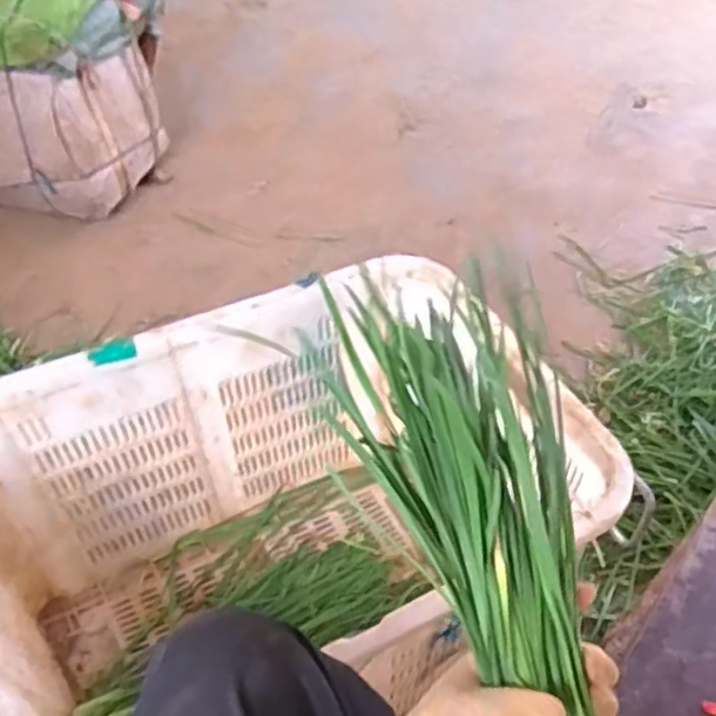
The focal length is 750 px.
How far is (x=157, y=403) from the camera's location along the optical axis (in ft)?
3.07

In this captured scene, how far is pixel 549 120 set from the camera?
1917mm

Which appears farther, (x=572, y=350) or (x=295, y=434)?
(x=572, y=350)

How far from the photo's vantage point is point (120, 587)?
1.05 metres

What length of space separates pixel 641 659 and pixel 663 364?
739mm

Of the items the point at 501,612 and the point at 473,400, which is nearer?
the point at 501,612

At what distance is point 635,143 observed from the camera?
6.147 feet

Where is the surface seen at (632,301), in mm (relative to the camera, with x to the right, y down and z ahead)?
(538, -108, 1458)

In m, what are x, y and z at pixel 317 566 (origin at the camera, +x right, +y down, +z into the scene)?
(-0.056, 0.294, 1.033)

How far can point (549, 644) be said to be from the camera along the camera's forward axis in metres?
0.42

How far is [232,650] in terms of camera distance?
17.62 inches

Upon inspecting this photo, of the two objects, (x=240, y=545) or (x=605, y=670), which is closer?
(x=605, y=670)

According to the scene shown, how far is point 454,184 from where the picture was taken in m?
1.74

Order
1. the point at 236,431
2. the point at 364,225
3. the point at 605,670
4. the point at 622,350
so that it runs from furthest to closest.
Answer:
the point at 364,225, the point at 622,350, the point at 236,431, the point at 605,670

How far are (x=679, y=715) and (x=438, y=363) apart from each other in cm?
44.0

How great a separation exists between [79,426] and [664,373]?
93.6 centimetres

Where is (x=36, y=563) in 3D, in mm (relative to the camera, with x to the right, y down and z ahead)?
(-409, 269, 984)

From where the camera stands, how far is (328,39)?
2.23 metres

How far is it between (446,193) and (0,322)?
92.4 cm

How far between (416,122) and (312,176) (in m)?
0.34

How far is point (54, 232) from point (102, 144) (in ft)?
0.65

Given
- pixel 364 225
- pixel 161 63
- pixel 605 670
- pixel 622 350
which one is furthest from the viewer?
pixel 161 63

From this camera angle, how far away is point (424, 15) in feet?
7.67
